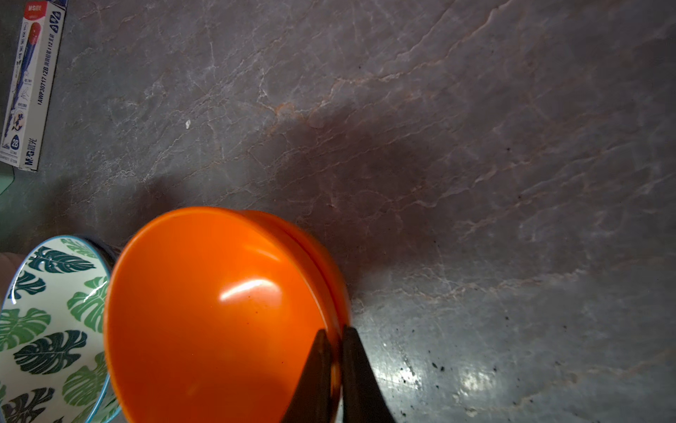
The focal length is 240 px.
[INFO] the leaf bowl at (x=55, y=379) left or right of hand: left
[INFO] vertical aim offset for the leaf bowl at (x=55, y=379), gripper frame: down 9.5cm
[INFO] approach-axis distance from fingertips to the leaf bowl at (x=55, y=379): 3.9cm
